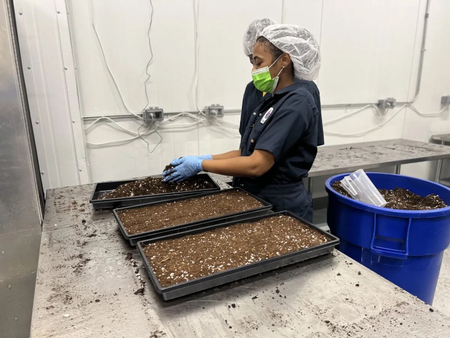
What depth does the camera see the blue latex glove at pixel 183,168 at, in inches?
The blue latex glove at pixel 183,168 sits about 56.7 inches away.
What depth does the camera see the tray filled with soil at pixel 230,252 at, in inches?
The tray filled with soil at pixel 230,252 sits about 40.3 inches away.
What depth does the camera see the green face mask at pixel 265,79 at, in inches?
The green face mask at pixel 265,79 sits about 53.0 inches away.
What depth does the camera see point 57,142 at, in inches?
Point 57,142 sits about 71.0 inches away.
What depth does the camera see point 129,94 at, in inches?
Point 129,94 sits about 81.3 inches away.
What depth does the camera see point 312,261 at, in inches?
Point 312,261 sits about 41.9 inches away.
